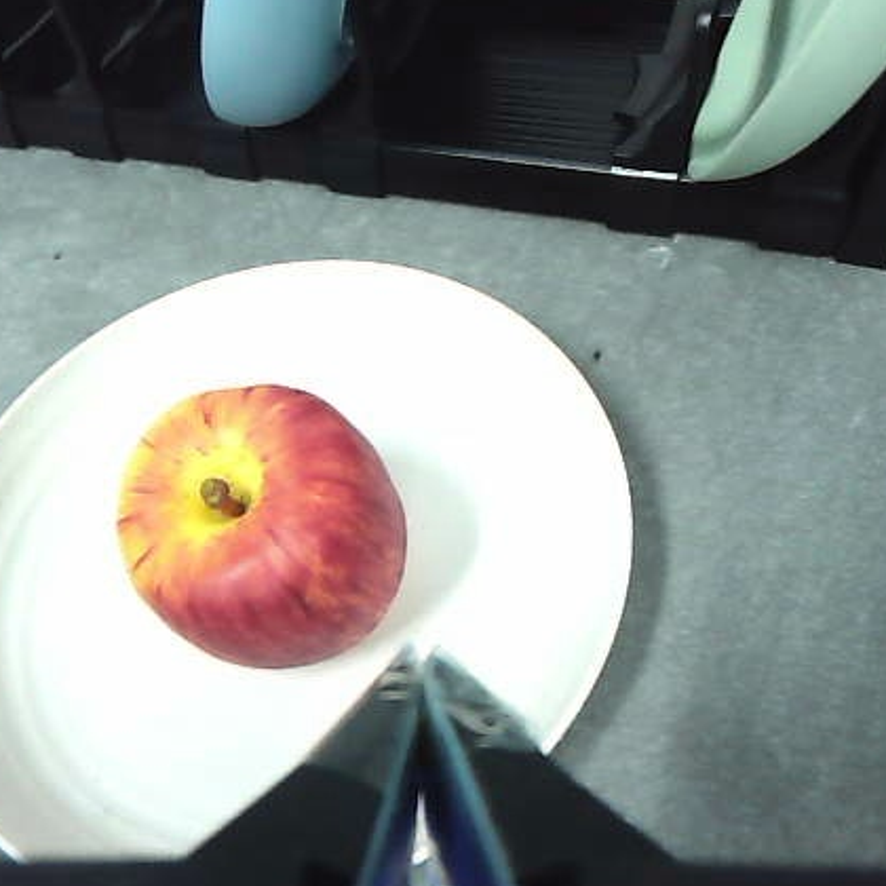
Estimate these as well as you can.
Moving sideways at a steady speed, the cream plate at <85, 733> would exit the picture slowest by heading which way, right or left?
A: left B: right
=> B: right
Would nudging the camera rightward bring the apple at <260, 522> closer to the middle of the view?
A: yes B: no
=> B: no
